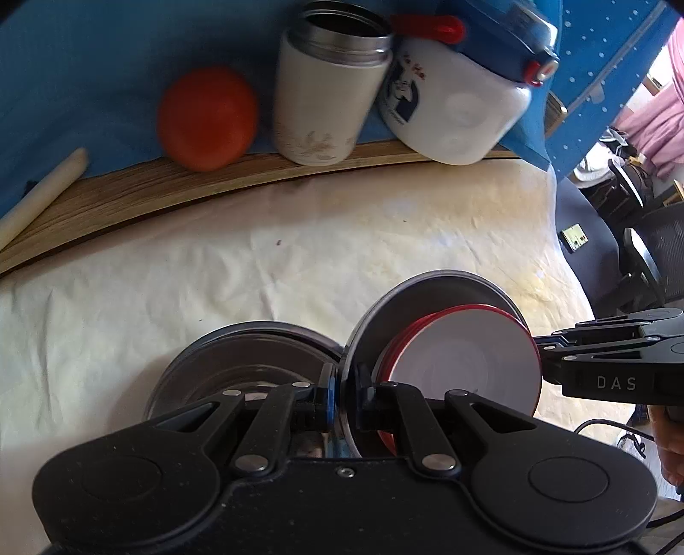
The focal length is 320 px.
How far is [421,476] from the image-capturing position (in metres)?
0.057

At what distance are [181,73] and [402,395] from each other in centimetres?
21.7

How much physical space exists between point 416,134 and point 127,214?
0.728 feet

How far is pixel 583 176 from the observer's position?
1185 mm

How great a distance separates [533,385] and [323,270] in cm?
17.9

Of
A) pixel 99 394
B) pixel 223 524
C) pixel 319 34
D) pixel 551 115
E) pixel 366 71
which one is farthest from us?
pixel 551 115

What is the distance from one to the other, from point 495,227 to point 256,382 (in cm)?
28.3

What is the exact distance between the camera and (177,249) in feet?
0.756

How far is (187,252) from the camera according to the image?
0.233 meters

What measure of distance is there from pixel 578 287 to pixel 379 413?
36.5cm

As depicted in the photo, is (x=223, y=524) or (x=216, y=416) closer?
(x=223, y=524)

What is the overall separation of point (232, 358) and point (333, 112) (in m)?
0.167

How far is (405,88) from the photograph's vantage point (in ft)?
0.649

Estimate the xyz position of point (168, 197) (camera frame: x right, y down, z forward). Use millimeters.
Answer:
(-119, -66, 187)

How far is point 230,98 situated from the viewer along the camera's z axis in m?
0.156

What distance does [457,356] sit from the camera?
5.44 inches

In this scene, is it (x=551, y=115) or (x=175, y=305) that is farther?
(x=551, y=115)

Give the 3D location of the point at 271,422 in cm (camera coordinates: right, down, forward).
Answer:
(-1.9, 3.3, 7.7)

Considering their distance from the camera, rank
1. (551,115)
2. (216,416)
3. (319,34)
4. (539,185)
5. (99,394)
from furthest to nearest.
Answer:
(539,185), (551,115), (99,394), (319,34), (216,416)

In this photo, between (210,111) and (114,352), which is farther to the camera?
(114,352)

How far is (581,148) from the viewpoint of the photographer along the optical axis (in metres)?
0.370

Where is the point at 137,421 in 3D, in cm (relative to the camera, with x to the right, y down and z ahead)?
(-15.0, 9.2, 18.3)

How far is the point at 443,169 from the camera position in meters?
0.285
